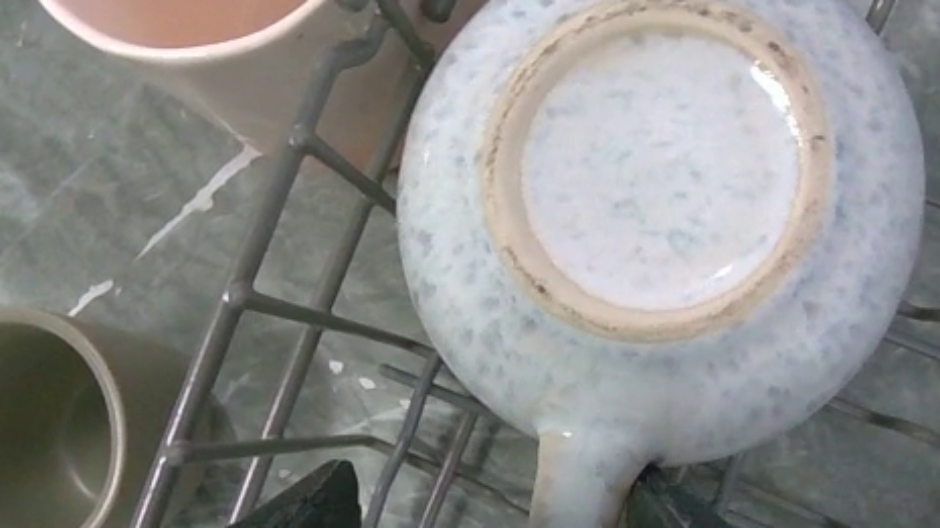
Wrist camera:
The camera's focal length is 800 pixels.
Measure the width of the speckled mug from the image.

87 mm

